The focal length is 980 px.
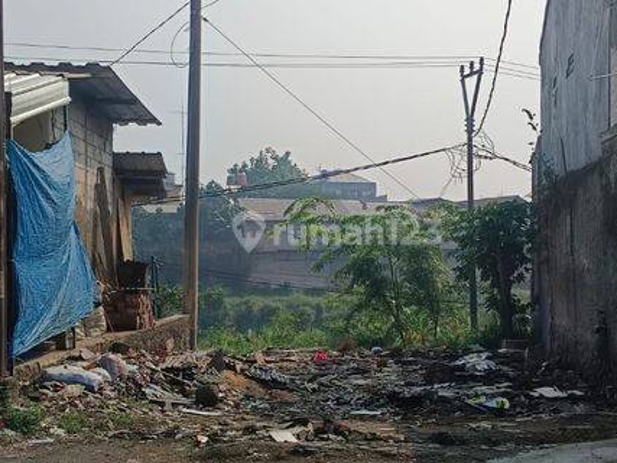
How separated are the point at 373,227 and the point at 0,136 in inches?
751

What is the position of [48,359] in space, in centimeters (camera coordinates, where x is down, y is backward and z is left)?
(150, -1156, 304)

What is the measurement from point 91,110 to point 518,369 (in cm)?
834

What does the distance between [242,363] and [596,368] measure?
6.12 metres

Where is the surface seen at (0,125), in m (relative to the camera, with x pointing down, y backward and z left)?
(-1.03, -9.55, 2.97)

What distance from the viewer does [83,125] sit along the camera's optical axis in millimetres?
15956

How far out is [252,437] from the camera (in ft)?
28.3

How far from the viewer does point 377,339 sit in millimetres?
27533

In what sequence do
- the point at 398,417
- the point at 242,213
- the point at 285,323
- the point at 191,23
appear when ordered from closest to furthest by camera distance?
the point at 398,417 → the point at 191,23 → the point at 285,323 → the point at 242,213

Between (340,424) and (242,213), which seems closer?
(340,424)

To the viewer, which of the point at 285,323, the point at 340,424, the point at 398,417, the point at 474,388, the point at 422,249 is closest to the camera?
the point at 340,424

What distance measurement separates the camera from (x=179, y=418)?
10.4 metres

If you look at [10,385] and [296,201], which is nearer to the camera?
[10,385]

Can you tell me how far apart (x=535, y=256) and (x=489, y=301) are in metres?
1.90

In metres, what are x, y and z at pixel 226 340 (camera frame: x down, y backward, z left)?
(2.97, -26.72, 2.24)

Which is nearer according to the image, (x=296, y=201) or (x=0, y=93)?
(x=0, y=93)

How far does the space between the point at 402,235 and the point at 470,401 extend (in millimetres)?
15924

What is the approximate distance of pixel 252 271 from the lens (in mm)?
49383

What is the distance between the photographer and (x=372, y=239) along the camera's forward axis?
27897 mm

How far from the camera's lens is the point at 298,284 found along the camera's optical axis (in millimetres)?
50067

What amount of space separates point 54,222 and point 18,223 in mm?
1297

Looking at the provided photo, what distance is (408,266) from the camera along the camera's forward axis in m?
27.7

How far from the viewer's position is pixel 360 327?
95.2 ft
